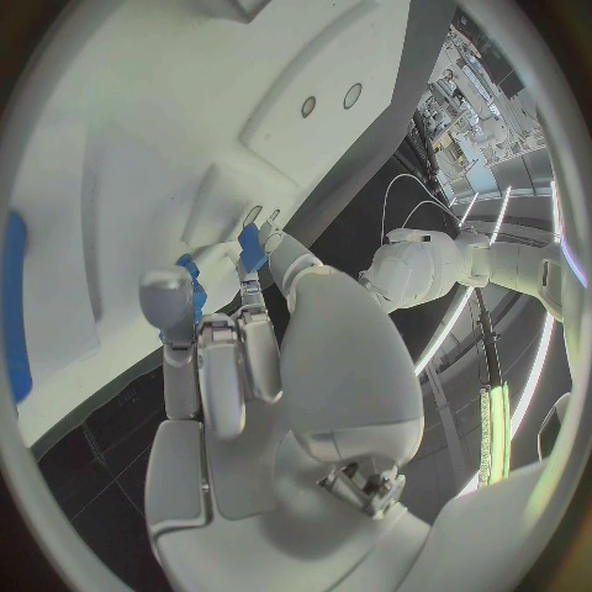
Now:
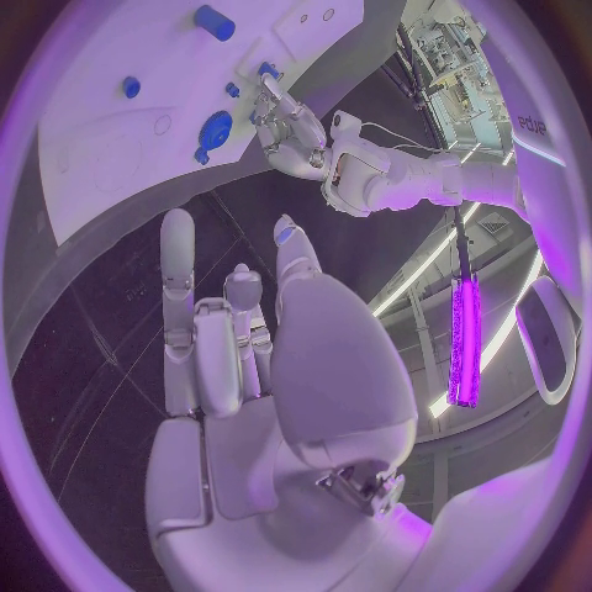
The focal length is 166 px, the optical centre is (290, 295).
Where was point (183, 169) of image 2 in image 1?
[150, 348]
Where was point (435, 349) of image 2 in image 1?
[458, 424]
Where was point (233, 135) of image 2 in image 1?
[217, 290]
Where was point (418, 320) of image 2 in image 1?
[438, 397]
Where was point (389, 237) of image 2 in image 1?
[404, 329]
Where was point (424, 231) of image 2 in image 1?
[440, 312]
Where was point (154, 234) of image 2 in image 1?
hidden
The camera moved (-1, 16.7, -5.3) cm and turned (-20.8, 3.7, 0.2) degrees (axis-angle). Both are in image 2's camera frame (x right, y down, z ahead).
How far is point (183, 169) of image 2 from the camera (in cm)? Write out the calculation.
Same point in image 1: (150, 348)
Lens distortion: too large to triangulate
Depth by eye ≈ 21.6 cm
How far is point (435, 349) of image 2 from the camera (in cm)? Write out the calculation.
Same point in image 1: (458, 424)
Lens distortion: too large to triangulate
Depth by eye ≈ 189.2 cm
